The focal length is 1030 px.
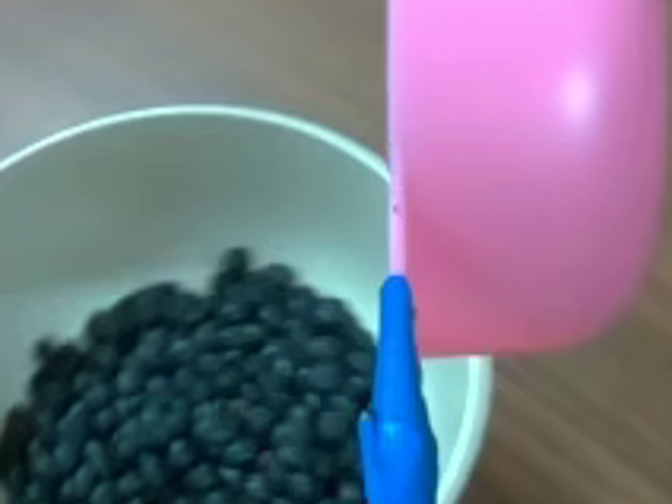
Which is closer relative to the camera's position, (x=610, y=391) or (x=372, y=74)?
(x=610, y=391)

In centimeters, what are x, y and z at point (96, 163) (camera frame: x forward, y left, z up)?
(32.1, 7.1, 2.6)

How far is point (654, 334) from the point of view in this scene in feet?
1.225

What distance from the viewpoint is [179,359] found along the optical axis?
0.318 meters

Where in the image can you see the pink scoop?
(524, 90)

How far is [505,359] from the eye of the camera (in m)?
0.374

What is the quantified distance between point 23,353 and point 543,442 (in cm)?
17.6

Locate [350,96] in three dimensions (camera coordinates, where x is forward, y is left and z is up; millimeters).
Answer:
(447, -7, 65)

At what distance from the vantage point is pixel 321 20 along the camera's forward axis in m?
0.472

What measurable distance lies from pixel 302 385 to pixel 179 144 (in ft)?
0.270

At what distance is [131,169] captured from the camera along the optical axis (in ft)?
1.067

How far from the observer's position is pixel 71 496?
0.303 metres

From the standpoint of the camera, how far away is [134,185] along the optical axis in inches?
12.92

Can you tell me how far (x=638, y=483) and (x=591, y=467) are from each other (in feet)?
0.056

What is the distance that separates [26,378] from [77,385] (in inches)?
0.69

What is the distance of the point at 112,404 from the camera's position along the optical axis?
0.311 metres
